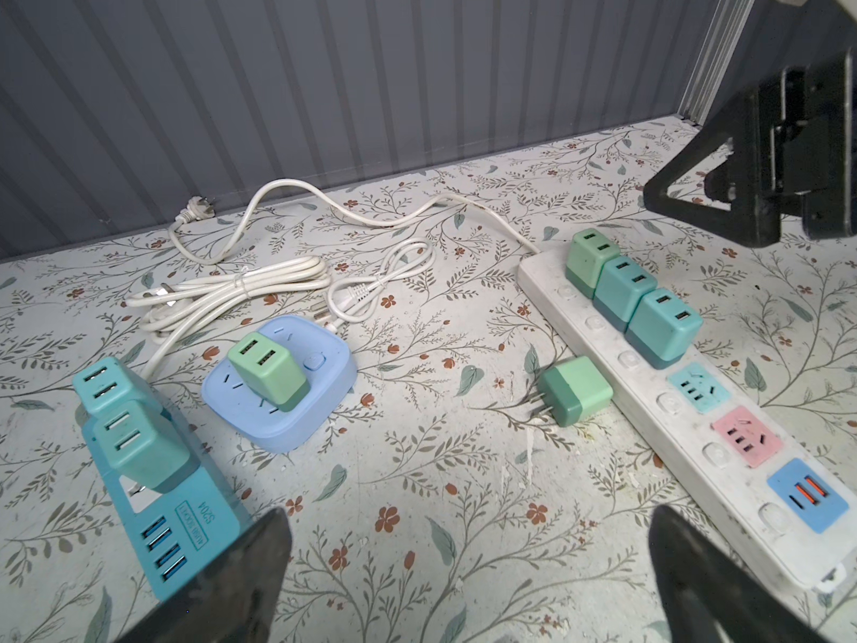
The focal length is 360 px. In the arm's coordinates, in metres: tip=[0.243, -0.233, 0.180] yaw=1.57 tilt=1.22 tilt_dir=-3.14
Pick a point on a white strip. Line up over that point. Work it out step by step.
White strip: pixel (630, 359)
Where the gripper would land: (469, 617)
Gap right in the image ≈ 0.134 m
Gap up in the image ≈ 0.152 m
Image right, in the arm's axes = (cos(yaw), sin(yaw)) = (cos(1.57), sin(1.57)) = (0.001, 1.000)
Image up, in the arm's axes = (-sin(yaw), cos(yaw)) = (-1.000, 0.001)
Move = gap right * image right + gap up * image up = 0.134 * (0.001, 1.000) + 0.152 * (-1.000, 0.001) = (-0.152, 0.134) m
Target = tip + move = (0.243, -0.233) + (-0.152, 0.134) = (0.091, -0.099) m
Distance to move = sqrt((-0.152)^2 + 0.134^2) = 0.203 m
Already lined up (within 0.02 m)? 0.203 >= 0.02, so no
